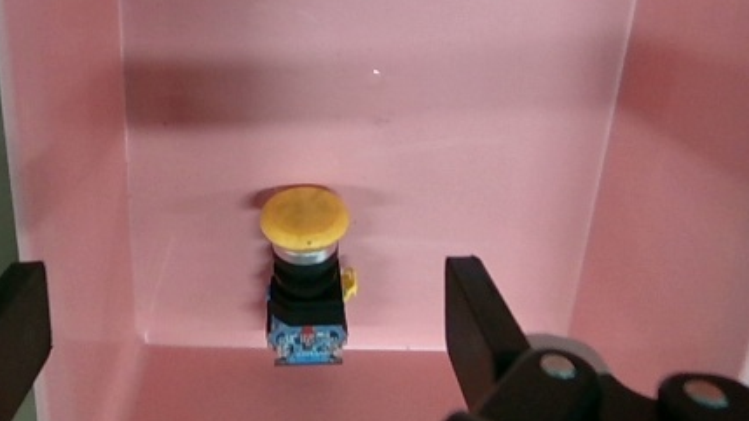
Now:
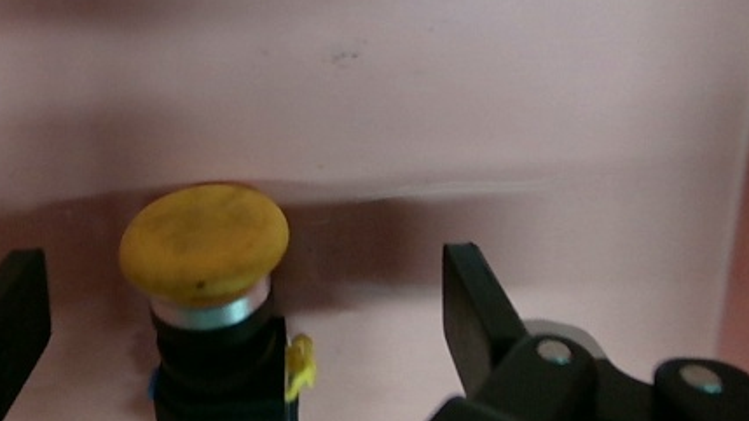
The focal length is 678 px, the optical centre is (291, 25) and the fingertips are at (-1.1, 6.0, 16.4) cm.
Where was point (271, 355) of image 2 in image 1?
[335, 279]
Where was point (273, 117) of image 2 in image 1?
[340, 151]
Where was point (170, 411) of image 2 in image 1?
[280, 305]
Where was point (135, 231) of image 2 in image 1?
[269, 212]
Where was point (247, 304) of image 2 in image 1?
[325, 253]
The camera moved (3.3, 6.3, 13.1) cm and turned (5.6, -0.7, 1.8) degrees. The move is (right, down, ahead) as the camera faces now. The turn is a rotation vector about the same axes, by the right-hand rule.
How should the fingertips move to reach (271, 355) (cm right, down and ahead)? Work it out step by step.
Match in image 1: (335, 279)
Lens distortion: small
Without the rotation = (335, 279) rotated by (-5.6, 0.7, -1.8) degrees = (355, 356)
Parallax in x = 355 - 271 = 84 px
Pixels from centre = 355 - 291 = 64 px
Depth = (focal length × move right - pixels from centre × move ahead) / parallax = (678 × 3.3 - 64 × 13.1) / 84 = (2237.4 - 838.4) / 84 = 1399 / 84 = 16.7 cm
Right of the camera = (x - centre x) × depth / focal length = (271 - 291) × 16.7 / 678 = -0.5 cm
Down from the camera = (y - centre y) × depth / focal length = (355 - 25) × 16.7 / 678 = 8.1 cm
Offset = (right, down, depth) - fingertips = (-0.5, 8.1, 16.7) - (-1.1, 6.0, 16.4) = (0.6, 2.1, 0.3) cm
Is that point where the fingertips would close? no
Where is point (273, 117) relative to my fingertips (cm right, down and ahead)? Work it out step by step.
Match in image 1: (340, 151)
Lens distortion: small
Without the rotation = (340, 151) rotated by (-5.6, 0.7, -1.8) degrees = (355, 219)
Parallax in y = 219 - 117 = 102 px
Pixels from centre = 219 - 25 = 194 px
Depth = (focal length × move down - pixels from centre × move ahead) / parallax = (678 × 6.3 - 194 × 13.1) / 102 = (4271.4 - 2541.4) / 102 = 1730 / 102 = 17.0 cm
Right of the camera = (x - centre x) × depth / focal length = (273 - 291) × 17.0 / 678 = -0.5 cm
Down from the camera = (y - centre y) × depth / focal length = (117 - 25) × 17.0 / 678 = 2.3 cm
Offset = (right, down, depth) - fingertips = (-0.5, 2.3, 17.0) - (-1.1, 6.0, 16.4) = (0.6, -3.7, 0.6) cm
Is that point where the fingertips would close? no
